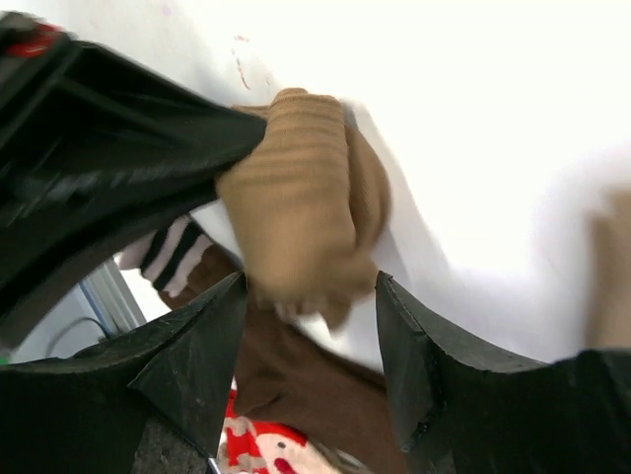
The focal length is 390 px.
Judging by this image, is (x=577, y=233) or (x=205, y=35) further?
(x=205, y=35)

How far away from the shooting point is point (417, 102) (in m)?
0.147

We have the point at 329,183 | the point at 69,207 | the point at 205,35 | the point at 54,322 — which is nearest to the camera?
the point at 69,207

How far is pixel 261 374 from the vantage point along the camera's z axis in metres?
0.257

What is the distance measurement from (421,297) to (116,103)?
0.149 metres

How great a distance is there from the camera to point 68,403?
50 millimetres

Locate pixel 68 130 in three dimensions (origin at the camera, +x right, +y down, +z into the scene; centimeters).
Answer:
(-8.9, -3.6, 13.4)

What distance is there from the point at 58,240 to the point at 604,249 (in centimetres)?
18.2

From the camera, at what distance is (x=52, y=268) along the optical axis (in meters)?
0.127

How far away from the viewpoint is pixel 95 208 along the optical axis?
0.126 meters

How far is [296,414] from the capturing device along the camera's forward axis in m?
0.259

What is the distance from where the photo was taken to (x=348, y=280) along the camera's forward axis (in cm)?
14.4

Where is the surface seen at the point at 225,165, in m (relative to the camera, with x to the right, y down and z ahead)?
(-0.038, -0.027, 0.149)

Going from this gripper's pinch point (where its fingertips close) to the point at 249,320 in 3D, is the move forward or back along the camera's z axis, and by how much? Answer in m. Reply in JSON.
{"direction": "forward", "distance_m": 0.091}

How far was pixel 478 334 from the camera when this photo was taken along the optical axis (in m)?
0.172

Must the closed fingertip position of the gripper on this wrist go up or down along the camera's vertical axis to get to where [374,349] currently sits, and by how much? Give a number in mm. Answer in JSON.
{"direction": "down", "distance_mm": 43}

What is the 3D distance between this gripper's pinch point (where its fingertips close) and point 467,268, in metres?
0.067

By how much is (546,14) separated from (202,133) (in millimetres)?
123

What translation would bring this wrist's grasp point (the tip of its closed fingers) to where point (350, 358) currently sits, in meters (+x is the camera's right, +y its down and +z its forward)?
(0.021, 0.052, 0.072)

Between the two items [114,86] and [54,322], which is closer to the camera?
[114,86]

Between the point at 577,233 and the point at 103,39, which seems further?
the point at 103,39

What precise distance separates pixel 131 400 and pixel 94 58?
13.3 cm

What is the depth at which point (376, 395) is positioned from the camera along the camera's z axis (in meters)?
0.214

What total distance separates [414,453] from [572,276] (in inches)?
3.82

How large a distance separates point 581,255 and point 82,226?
17.3 cm

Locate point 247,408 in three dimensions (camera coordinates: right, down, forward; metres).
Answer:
(-0.051, 0.118, 0.264)

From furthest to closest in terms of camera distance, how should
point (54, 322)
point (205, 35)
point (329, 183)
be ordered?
point (54, 322) → point (205, 35) → point (329, 183)
